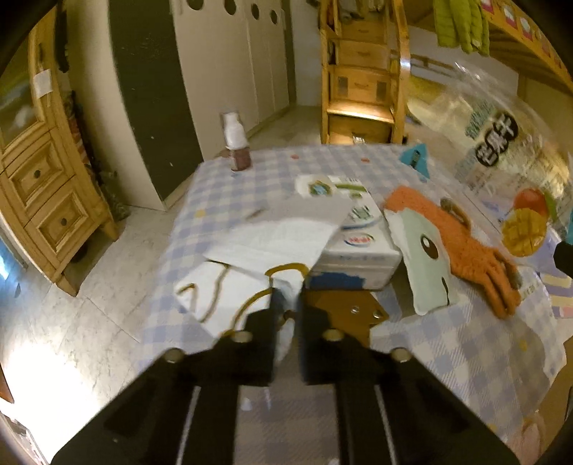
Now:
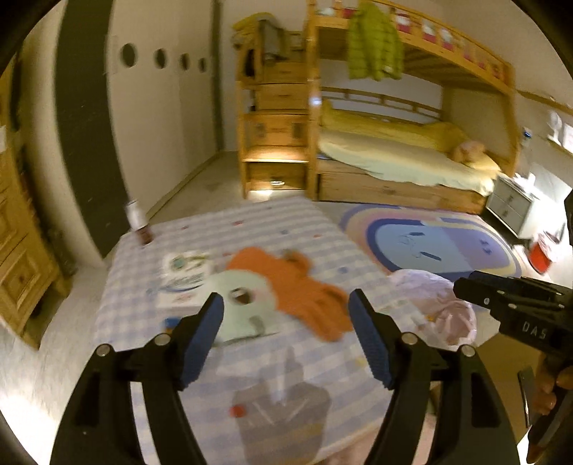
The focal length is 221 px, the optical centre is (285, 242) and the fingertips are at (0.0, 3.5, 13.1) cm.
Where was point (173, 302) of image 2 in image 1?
[341, 245]
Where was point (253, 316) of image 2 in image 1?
[442, 276]
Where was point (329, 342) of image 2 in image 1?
[500, 319]
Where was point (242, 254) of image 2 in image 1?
[401, 193]
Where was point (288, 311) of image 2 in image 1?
[462, 276]
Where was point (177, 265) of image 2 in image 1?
[319, 193]
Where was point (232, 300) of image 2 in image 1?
[424, 250]
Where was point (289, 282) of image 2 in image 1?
[457, 239]
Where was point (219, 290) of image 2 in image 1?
[410, 234]
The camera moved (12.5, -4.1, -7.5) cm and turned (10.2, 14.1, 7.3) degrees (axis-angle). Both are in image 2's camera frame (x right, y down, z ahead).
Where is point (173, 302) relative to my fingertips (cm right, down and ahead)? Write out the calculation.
In image 1: (341, 245)
Lens distortion: too large to triangulate
Estimated depth: about 21.1 cm
Right of the camera: about -12.2 cm
Down from the camera: about 6.6 cm
Offset = (right, down, depth) - fingertips = (-12.2, 6.6, 21.1) - (0.0, 3.5, 13.1) = (-12.2, 3.1, 8.0) cm
Between the fingers? no
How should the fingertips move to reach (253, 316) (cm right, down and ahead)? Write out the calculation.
In image 1: (442, 276)
Lens distortion: too large to triangulate
Estimated depth: about 23.4 cm
Right of the camera: about -3.5 cm
Down from the camera: about 8.2 cm
Offset = (right, down, depth) - fingertips = (-3.5, 8.2, 23.4) - (0.0, 3.5, 13.1) = (-3.5, 4.7, 10.3) cm
Between the fingers? no
